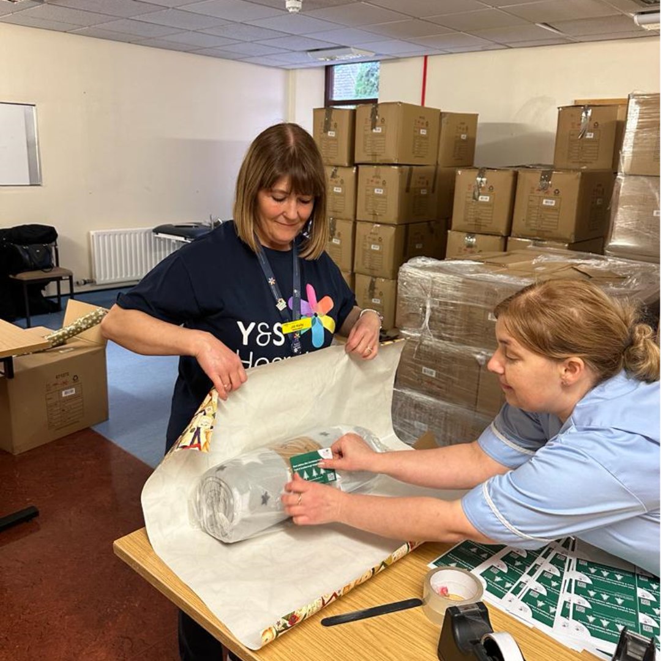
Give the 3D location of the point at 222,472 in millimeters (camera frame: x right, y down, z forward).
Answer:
(-198, 261, 1128)

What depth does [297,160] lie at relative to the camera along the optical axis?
52.8 inches

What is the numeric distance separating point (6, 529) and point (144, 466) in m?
0.68

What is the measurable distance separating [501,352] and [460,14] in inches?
164

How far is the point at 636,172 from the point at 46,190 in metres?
5.14

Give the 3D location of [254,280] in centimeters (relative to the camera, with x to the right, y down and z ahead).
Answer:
(-17, -12, 141)

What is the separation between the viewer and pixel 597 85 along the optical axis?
5.23m

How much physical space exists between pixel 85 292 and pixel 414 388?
4.75 meters

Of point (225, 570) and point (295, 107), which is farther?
point (295, 107)

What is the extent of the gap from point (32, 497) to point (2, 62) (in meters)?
4.34

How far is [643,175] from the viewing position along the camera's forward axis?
2812mm

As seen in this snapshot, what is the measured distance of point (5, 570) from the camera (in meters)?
2.24

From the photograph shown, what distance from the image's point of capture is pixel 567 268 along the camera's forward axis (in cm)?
236

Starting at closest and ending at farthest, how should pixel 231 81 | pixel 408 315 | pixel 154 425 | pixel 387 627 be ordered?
pixel 387 627, pixel 408 315, pixel 154 425, pixel 231 81

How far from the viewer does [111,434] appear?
11.0 ft

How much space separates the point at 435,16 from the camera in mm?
4523

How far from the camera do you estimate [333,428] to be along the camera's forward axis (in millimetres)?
1398

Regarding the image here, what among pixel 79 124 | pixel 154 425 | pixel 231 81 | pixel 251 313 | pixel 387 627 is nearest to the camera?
pixel 387 627

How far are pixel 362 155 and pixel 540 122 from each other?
2368 mm

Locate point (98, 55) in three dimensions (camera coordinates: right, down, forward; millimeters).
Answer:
(-2243, -2657, 5941)

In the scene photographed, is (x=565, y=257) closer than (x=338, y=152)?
Yes

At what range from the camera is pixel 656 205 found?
2.79m

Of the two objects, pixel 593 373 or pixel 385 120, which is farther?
pixel 385 120
